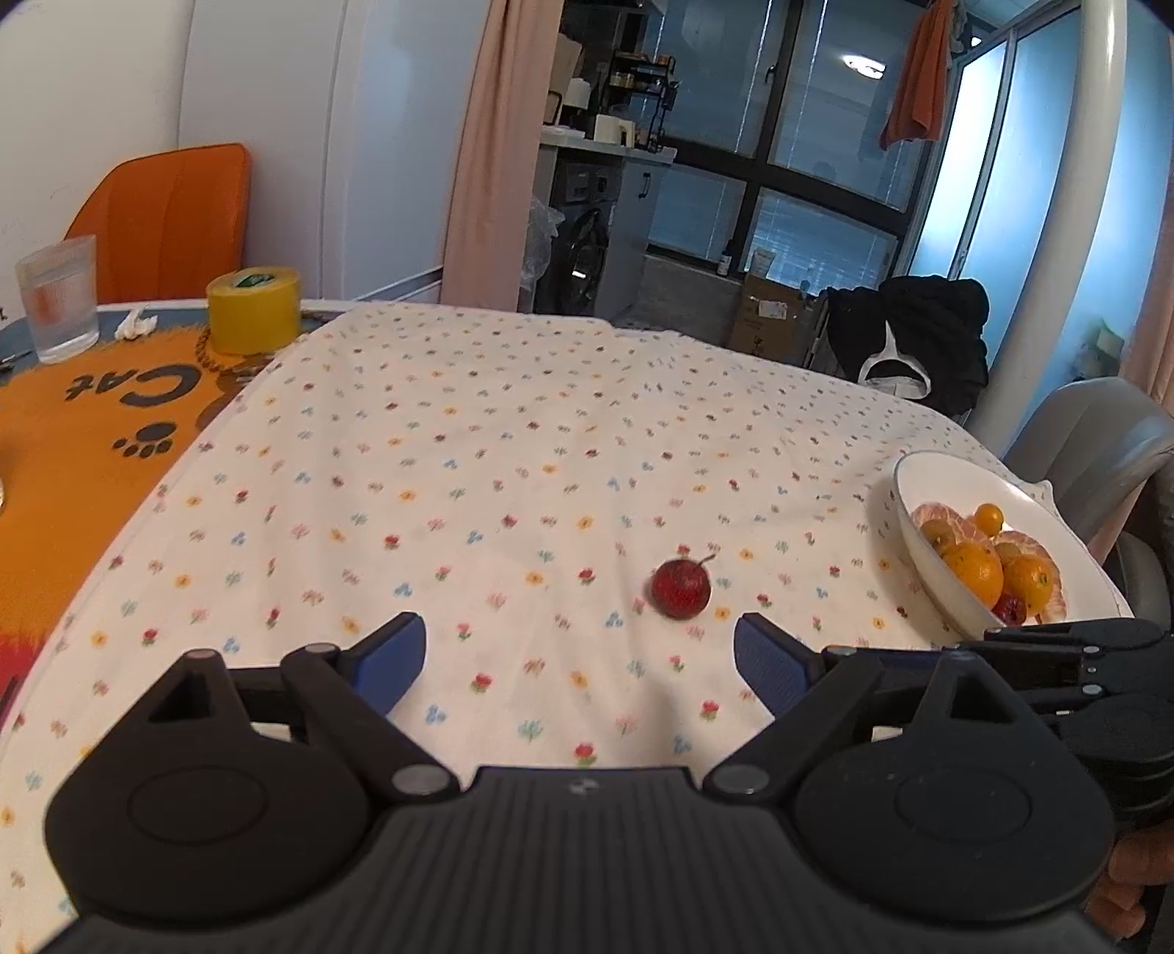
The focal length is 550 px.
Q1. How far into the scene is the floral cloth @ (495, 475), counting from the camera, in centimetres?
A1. 28

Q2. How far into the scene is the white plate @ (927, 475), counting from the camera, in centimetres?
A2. 32

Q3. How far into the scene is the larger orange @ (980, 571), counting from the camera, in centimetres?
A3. 23

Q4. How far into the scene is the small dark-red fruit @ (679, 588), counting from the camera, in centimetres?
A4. 22

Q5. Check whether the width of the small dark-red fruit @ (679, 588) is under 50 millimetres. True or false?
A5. True.

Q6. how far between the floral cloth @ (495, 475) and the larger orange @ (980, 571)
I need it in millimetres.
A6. 266

